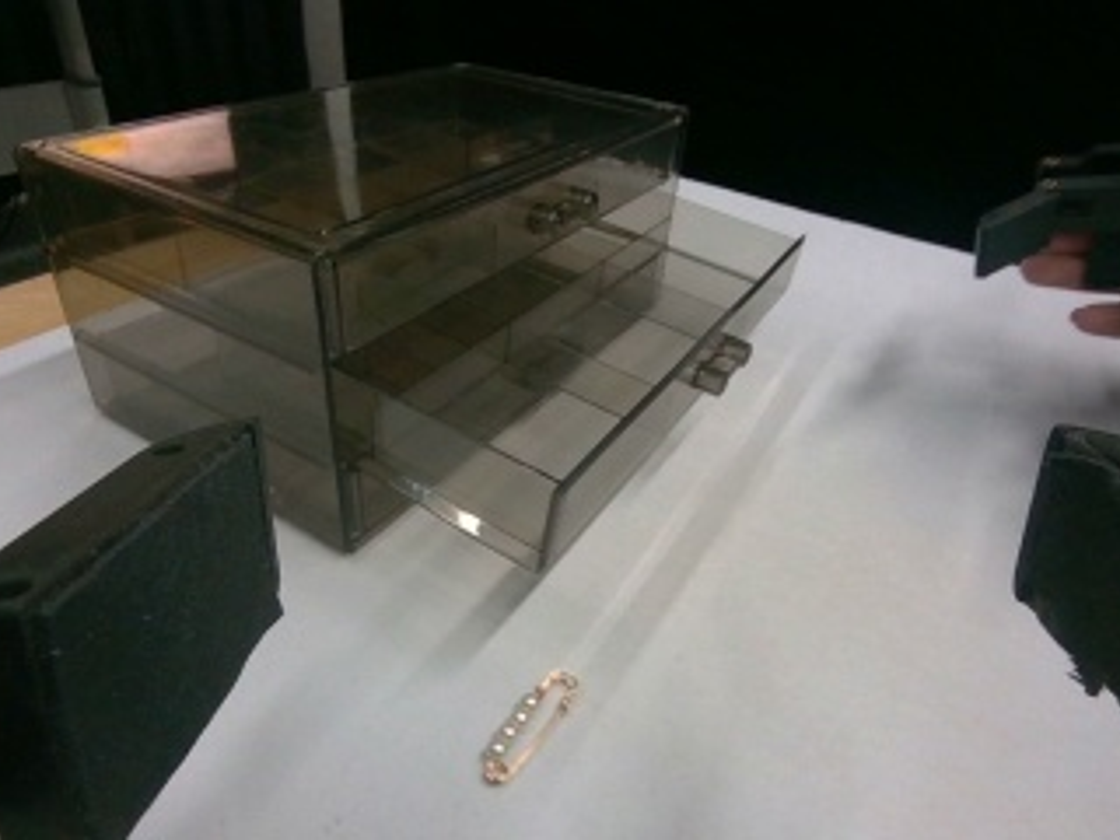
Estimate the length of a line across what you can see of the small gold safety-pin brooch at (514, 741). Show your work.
Real size ≈ 3.8 cm
Edges: (484, 780), (570, 674)
Size in the image = √((570 − 484)² + (780 − 674)²) = 136 px
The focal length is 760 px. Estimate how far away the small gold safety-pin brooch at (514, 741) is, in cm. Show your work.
Distance from the camera = focal length × real size ÷ size in the image = 760 × 3.8 ÷ 136 = 21.2 cm
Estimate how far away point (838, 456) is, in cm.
31.8
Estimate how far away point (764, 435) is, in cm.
32.5
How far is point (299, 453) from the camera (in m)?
0.23
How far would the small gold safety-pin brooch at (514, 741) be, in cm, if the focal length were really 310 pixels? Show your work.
Distance from the camera = focal length × real size ÷ size in the image = 310 × 3.8 ÷ 136 = 8.7 cm
